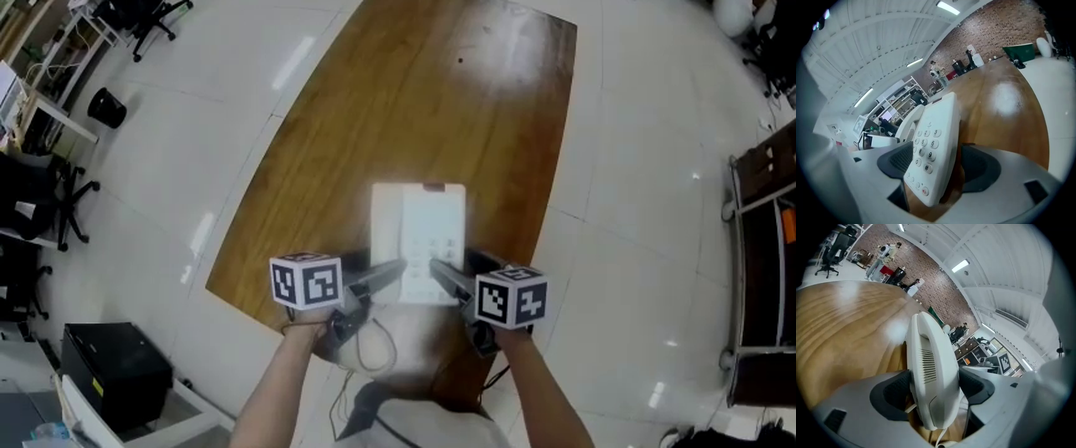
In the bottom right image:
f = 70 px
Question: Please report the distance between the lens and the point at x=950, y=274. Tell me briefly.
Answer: Measured from the camera, the point at x=950, y=274 is 2512 millimetres away.

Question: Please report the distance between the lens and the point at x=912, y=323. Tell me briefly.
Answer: Measured from the camera, the point at x=912, y=323 is 131 millimetres away.

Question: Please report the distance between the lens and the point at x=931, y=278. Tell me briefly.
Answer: Measured from the camera, the point at x=931, y=278 is 2567 millimetres away.

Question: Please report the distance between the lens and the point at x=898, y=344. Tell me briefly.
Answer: Measured from the camera, the point at x=898, y=344 is 138 millimetres away.

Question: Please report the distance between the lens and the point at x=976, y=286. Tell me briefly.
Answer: Measured from the camera, the point at x=976, y=286 is 2106 millimetres away.

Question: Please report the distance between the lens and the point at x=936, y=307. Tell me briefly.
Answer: Measured from the camera, the point at x=936, y=307 is 3398 millimetres away.

